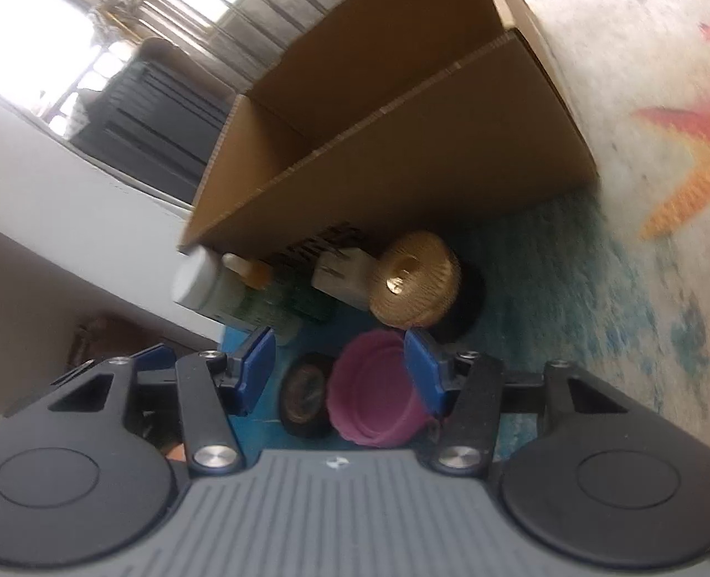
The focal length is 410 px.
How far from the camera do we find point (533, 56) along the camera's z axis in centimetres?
14.6

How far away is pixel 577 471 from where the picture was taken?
0.054 m

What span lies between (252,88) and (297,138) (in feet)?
0.276

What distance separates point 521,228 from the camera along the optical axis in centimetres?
24.2

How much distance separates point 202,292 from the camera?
30.6 centimetres

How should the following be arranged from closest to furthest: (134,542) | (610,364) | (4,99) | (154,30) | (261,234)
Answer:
(134,542) < (610,364) < (261,234) < (4,99) < (154,30)

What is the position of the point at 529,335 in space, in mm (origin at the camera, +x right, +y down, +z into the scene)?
(96, 27, 213)

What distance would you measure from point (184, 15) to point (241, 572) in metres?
2.296

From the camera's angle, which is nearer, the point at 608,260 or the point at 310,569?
the point at 310,569

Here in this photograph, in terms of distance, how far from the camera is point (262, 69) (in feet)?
6.336

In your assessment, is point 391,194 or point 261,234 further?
point 261,234

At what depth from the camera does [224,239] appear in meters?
0.315

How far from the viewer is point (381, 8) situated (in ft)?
1.048

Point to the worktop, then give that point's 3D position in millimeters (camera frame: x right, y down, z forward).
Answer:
[610, 255], at (137, -14, 192)

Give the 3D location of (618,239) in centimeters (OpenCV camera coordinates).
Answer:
(14.3, -2.2, 19.0)

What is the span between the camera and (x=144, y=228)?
102.1cm

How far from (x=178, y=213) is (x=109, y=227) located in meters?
0.234

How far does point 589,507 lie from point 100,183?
118.6 centimetres
